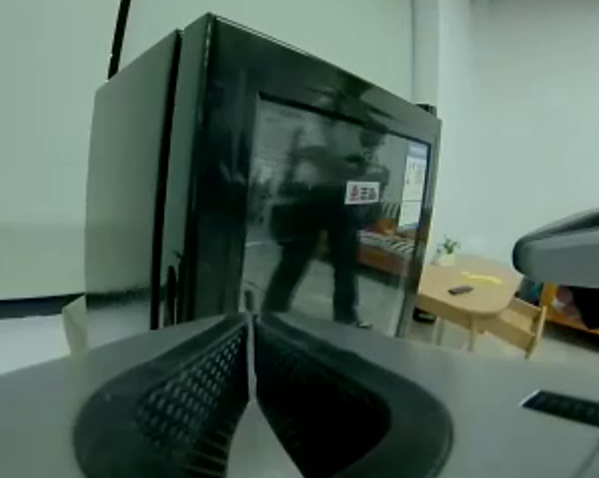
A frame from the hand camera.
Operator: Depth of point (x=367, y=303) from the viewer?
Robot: Approx. 35.3 cm
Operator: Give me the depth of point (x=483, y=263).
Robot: Approx. 183.7 cm
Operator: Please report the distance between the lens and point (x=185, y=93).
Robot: Approx. 15.5 cm
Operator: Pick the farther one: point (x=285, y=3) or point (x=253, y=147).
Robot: Point (x=285, y=3)
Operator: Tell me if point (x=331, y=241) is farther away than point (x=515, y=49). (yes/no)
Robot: No
